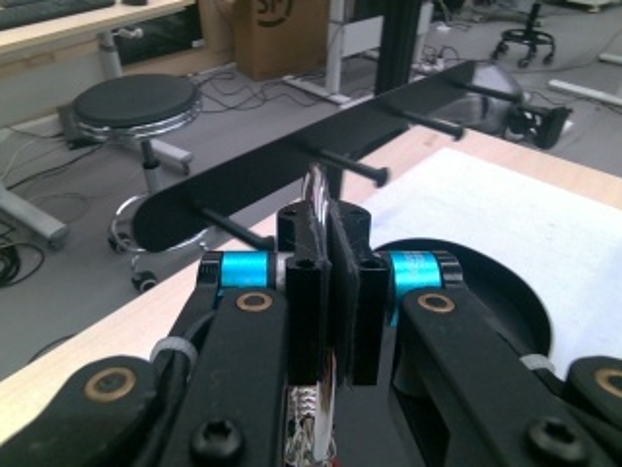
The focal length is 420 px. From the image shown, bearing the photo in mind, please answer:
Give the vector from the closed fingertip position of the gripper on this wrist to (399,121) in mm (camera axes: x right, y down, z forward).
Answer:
(48, -70, 128)

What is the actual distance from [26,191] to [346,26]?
62.69 inches

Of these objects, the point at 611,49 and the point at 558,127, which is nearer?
the point at 558,127

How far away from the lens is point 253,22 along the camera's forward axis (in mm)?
2274

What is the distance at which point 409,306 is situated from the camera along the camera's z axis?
7.5 cm

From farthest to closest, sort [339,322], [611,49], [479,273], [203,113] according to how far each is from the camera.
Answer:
[611,49] > [203,113] > [479,273] > [339,322]

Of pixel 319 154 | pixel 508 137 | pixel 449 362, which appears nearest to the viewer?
pixel 449 362

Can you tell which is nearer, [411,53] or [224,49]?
[411,53]

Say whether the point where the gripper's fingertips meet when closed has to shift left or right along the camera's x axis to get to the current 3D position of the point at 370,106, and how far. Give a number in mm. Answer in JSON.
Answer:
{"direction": "right", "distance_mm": 29}

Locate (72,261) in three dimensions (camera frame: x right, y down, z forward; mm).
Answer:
(-747, 88, 1270)

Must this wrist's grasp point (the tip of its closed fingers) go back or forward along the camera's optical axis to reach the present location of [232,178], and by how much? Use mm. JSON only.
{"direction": "forward", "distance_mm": 56}

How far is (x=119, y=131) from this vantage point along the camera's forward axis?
911 millimetres

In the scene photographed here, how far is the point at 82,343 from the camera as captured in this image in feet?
1.116

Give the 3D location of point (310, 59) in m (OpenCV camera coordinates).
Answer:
(-0.009, -1.056, 2.561)

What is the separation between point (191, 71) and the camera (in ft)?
8.405

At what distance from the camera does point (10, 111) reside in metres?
1.375

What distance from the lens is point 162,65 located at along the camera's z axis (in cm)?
242.2

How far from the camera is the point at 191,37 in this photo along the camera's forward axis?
2498 mm

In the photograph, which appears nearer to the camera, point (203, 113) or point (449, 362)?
point (449, 362)

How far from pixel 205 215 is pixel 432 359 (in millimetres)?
114

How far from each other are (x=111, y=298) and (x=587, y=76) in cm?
283.3

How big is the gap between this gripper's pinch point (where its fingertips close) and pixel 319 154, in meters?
0.092

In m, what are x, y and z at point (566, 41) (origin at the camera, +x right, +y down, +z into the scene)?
(1.816, -1.366, 3.117)

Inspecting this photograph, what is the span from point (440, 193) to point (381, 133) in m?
0.293

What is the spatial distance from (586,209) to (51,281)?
130.8 cm

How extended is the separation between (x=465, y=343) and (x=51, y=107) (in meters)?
1.804

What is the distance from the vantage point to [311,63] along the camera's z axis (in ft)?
8.468
